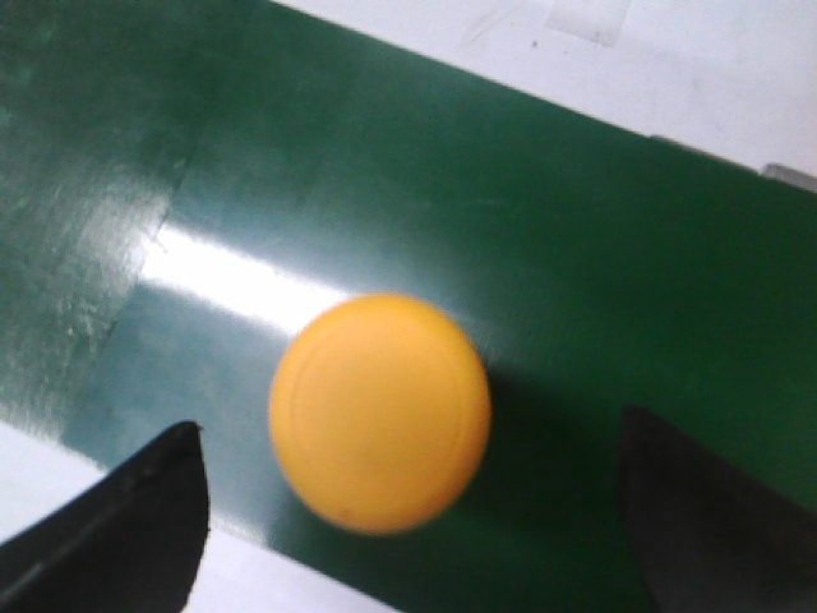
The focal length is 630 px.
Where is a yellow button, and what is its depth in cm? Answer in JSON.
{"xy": [381, 401], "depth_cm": 11.9}
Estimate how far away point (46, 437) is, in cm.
18.3
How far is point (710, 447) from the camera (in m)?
0.173
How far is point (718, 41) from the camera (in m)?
0.264
